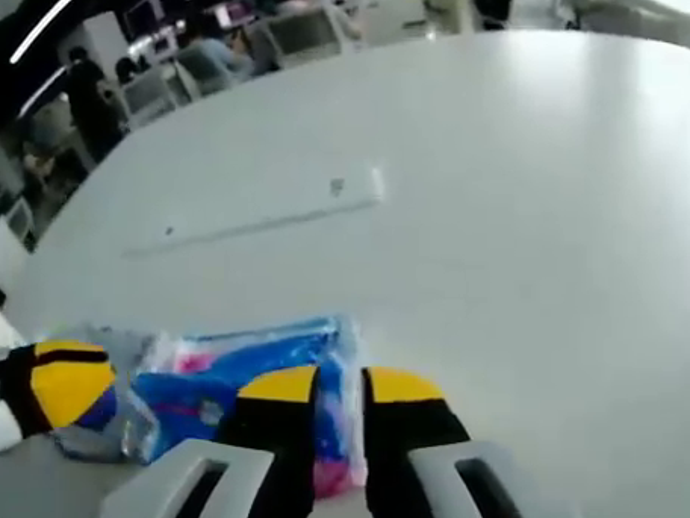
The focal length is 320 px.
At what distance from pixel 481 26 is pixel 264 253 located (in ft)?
7.389

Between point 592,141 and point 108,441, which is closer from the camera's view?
point 108,441

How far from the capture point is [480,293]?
0.191m

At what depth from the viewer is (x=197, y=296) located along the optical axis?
0.824 feet

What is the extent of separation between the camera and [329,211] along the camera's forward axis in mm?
280

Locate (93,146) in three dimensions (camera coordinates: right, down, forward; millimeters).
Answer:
(-2640, -1103, 2419)

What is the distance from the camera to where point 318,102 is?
1.545 feet

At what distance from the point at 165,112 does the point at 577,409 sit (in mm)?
3032

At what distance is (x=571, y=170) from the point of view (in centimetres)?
23.5

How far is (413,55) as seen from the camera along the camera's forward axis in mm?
548

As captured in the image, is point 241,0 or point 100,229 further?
point 241,0

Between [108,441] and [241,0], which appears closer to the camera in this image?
[108,441]

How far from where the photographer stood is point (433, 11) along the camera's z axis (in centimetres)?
330.4

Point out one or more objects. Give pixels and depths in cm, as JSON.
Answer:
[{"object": "table", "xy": [562, 235], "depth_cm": 19.8}, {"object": "power strip", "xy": [276, 212], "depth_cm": 29.8}]

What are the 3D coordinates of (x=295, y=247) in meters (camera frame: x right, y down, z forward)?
(-0.040, -0.009, 0.261)

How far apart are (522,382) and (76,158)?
4.538 m

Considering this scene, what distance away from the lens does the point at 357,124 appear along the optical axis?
380 millimetres

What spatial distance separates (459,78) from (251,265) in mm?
416
